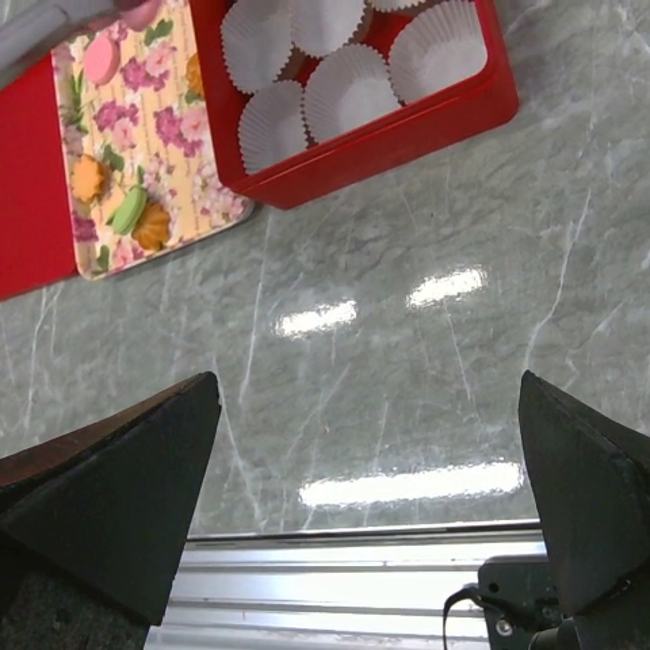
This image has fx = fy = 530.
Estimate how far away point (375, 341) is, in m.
0.380
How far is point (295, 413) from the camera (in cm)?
40.9
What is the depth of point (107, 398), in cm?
50.3
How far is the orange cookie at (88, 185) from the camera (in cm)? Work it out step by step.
Physical size ~ 4.3 cm
Endpoints: (88, 156), (88, 202)
Apparent size = 202 - 156 = 46 px
Distance = focal length * physical size / apparent size = 530 * 4.3 / 46 = 49.5 cm
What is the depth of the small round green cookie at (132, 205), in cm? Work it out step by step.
Physical size ~ 4.5 cm
Endpoints: (115, 232), (144, 189)
Apparent size = sqrt((144 - 115)**2 + (232 - 189)**2) = 52 px
Distance = focal length * physical size / apparent size = 530 * 4.5 / 52 = 45.9 cm
